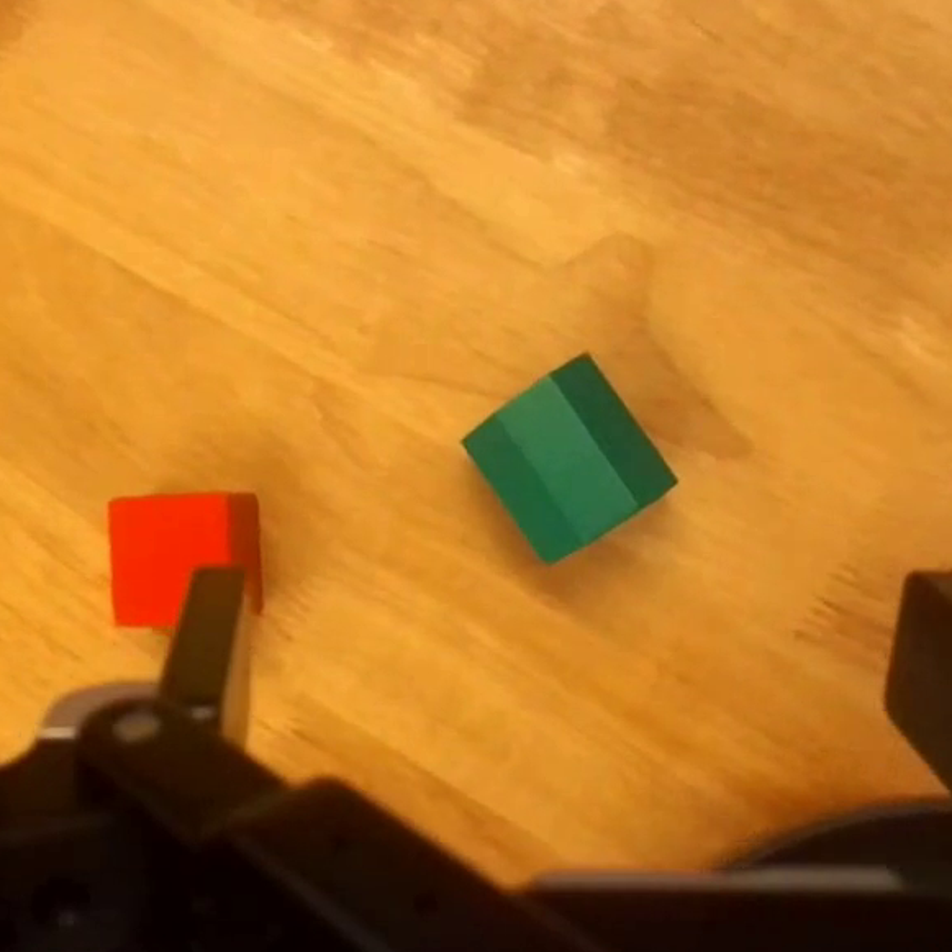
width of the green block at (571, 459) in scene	4 cm
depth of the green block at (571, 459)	28 cm
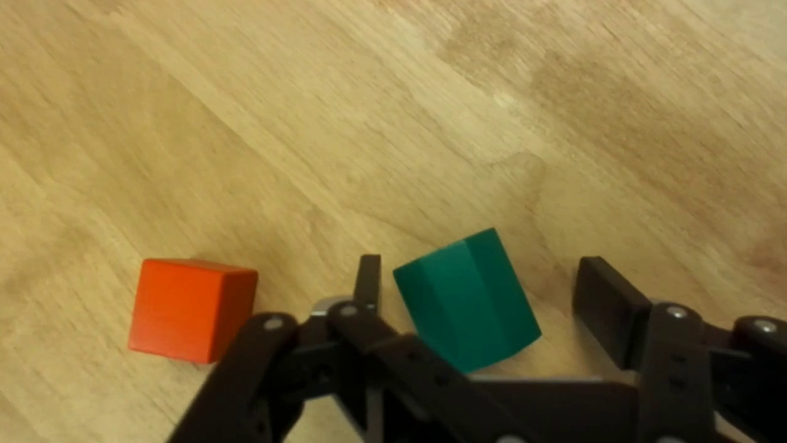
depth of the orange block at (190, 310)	16 cm
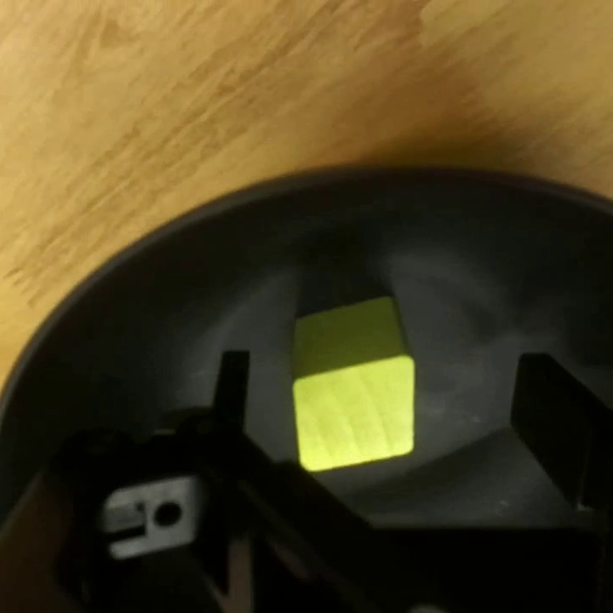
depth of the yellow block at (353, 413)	15 cm
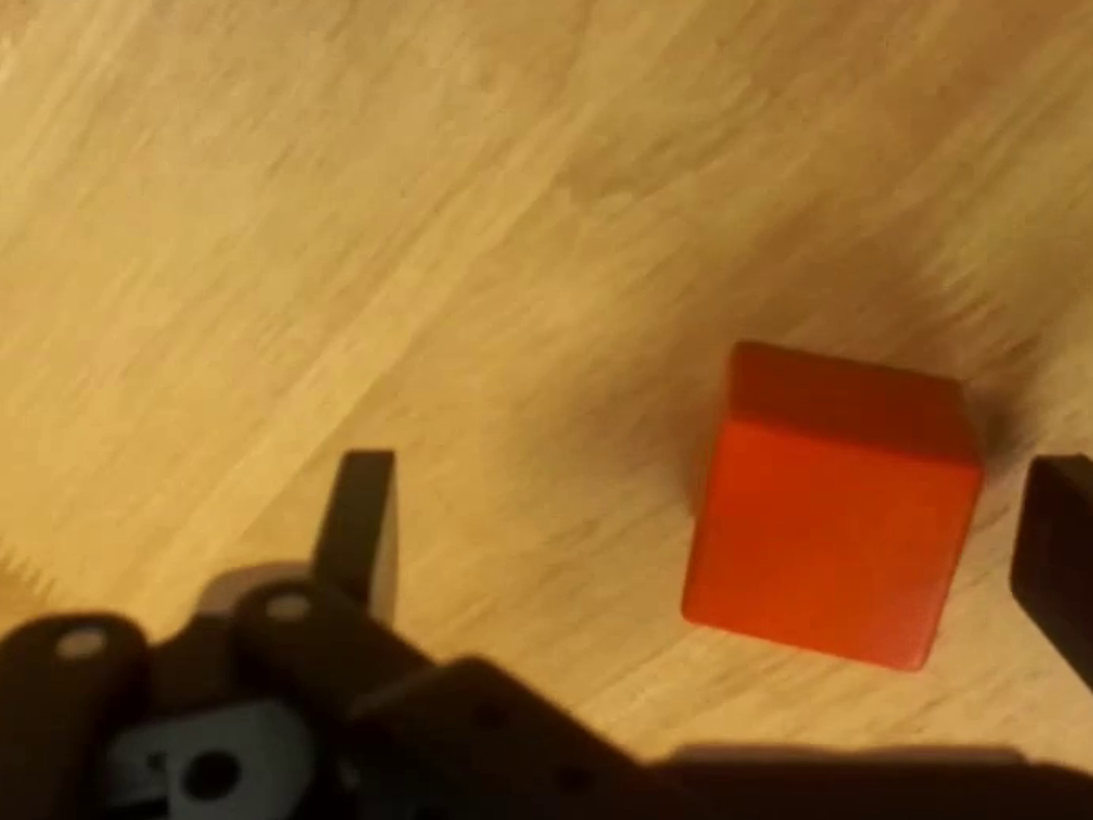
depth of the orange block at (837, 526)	15 cm
